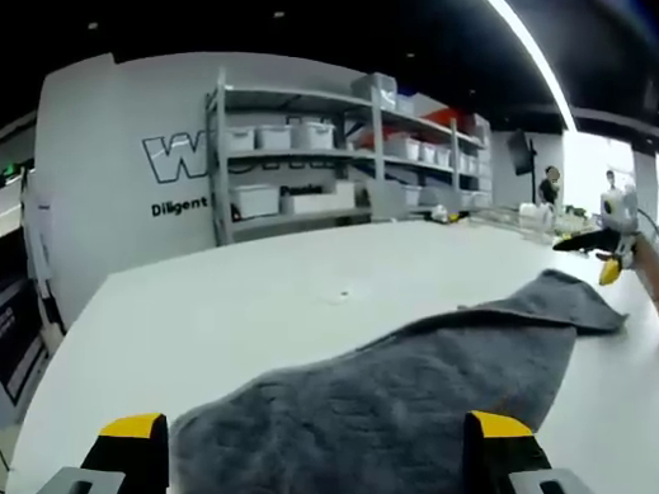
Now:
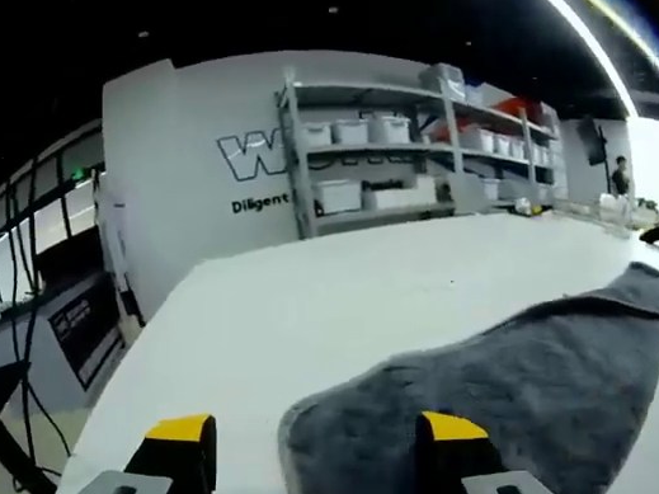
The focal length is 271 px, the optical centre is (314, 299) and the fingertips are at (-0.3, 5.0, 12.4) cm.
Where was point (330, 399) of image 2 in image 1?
[209, 412]
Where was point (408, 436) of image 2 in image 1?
[273, 447]
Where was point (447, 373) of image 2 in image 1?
[315, 389]
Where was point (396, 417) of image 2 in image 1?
[265, 429]
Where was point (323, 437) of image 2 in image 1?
[201, 446]
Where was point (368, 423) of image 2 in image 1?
[241, 435]
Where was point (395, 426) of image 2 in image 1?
[264, 437]
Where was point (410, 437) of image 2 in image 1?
[274, 448]
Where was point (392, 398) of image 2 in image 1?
[262, 412]
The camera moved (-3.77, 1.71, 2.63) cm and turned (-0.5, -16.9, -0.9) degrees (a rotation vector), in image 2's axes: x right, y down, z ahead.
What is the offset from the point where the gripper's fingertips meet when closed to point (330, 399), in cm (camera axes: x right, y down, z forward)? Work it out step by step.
In image 1: (209, 412)
Lens distortion: too large to triangulate
Estimated depth ≈ 18.5 cm
Right of the camera ≈ 1.2 cm
Down from the camera ≈ 7.1 cm
From the fingertips = (right, down, depth) − fingertips = (1.2, 7.1, 18.5) − (-0.3, 5.0, 12.4) = (1.5, 2.1, 6.1) cm
Between the fingers? no
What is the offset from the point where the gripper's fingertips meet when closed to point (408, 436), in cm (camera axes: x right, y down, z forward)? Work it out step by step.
In image 1: (273, 447)
Lens distortion: too large to triangulate
Estimated depth ≈ 14.0 cm
Right of the camera ≈ 5.6 cm
Down from the camera ≈ 8.2 cm
From the fingertips = (right, down, depth) − fingertips = (5.6, 8.2, 14.0) − (-0.3, 5.0, 12.4) = (5.9, 3.2, 1.6) cm
Between the fingers? no
